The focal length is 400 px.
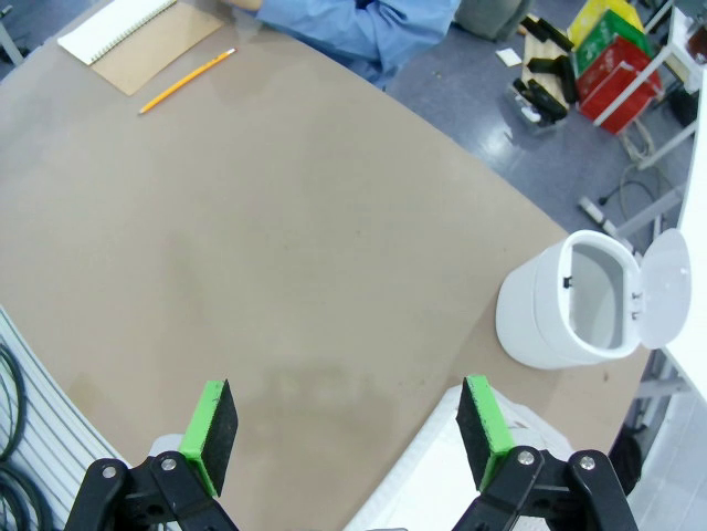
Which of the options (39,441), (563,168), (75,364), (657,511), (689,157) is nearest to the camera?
(75,364)

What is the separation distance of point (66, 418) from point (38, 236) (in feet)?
0.945

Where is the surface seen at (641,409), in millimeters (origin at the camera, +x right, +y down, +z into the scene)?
(1264, 596, 1378)

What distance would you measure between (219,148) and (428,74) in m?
1.578

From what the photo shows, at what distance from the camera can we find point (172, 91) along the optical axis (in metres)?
0.508

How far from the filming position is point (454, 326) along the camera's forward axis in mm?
473

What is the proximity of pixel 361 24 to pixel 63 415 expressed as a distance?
77.4 cm

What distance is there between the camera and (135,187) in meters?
0.466

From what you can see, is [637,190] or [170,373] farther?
[637,190]

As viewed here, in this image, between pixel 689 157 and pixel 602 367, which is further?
pixel 689 157

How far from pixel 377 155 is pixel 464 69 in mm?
1637

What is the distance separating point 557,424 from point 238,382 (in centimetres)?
40.5

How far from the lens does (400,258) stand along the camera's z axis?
488 mm

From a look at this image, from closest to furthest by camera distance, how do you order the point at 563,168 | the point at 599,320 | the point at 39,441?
the point at 599,320 < the point at 39,441 < the point at 563,168

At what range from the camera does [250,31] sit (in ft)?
1.854

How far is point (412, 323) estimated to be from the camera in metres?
0.468

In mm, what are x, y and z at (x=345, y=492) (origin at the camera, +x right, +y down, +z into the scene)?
(-11, 244, 403)

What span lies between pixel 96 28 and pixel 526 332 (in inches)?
33.89

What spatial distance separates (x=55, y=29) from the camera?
4.819 ft

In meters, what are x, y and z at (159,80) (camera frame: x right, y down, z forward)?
(-0.302, -0.300, 0.518)

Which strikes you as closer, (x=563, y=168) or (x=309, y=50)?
(x=309, y=50)

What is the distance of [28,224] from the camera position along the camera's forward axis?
43.0 centimetres

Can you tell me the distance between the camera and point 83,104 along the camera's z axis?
49.0 cm
